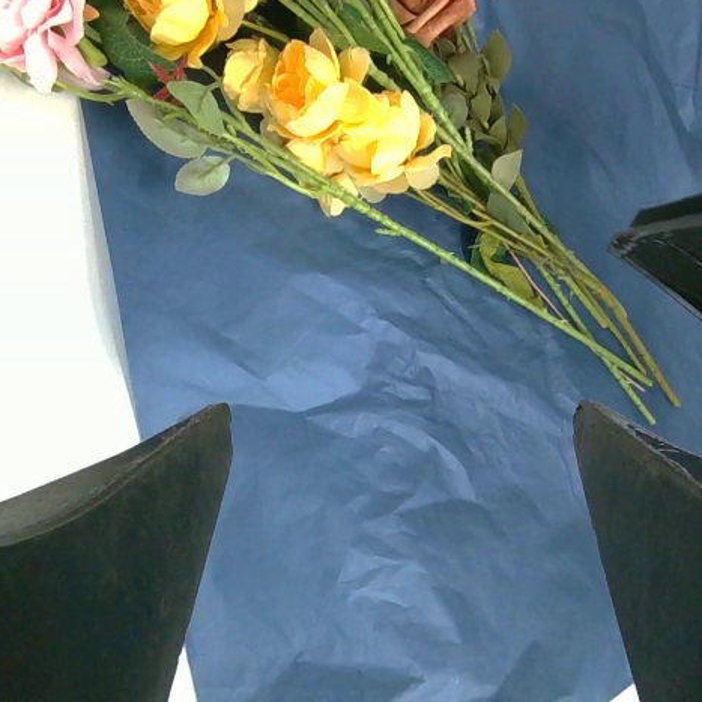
in the frame, does the yellow rose at (248, 69) sit left or right of the blue paper at (406, 555)?
Options: left | right
-> left
I need the image direction: is the blue paper at (406, 555) up or down from the yellow rose at (248, 69) in this shot?
Options: up | down
-> down
